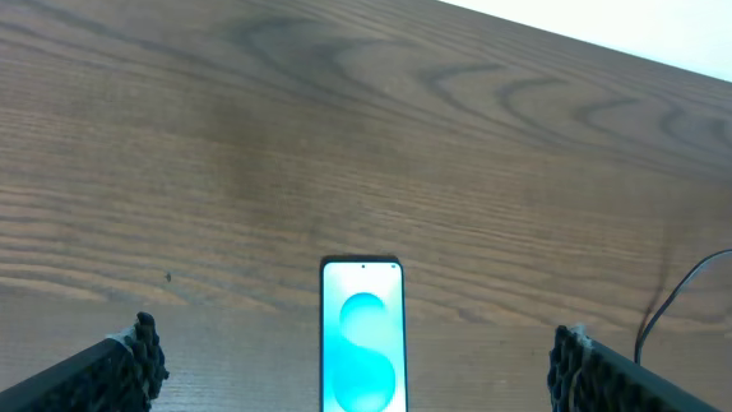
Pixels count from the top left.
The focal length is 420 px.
### depth from camera for the point at (394, 309)
Report lengths in cm.
36.6 centimeters

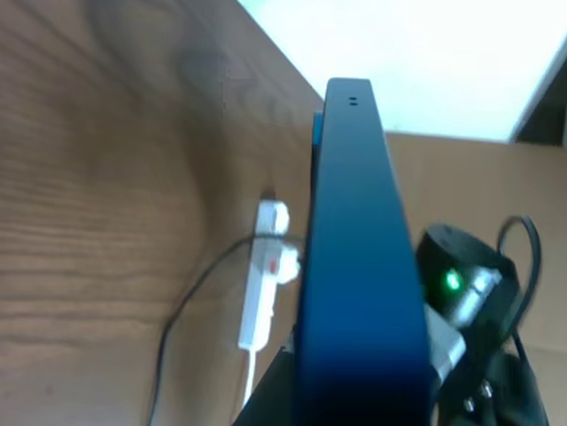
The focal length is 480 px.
### depth from camera for the point at (398, 304)
Report lengths in cm.
6.0 centimeters

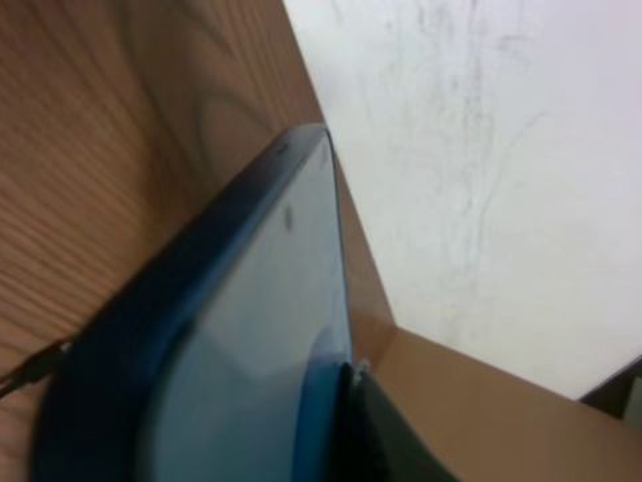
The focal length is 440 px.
### depth from camera for the point at (563, 102)
Report lengths in cm.
28.8 centimeters

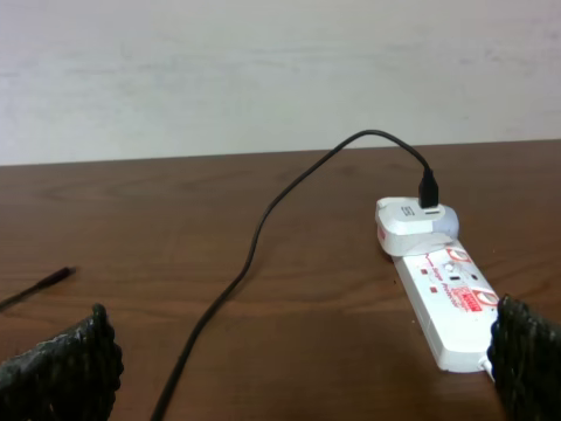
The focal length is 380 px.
### depth from camera for the point at (340, 191)
Report lengths in cm.
49.4 centimeters

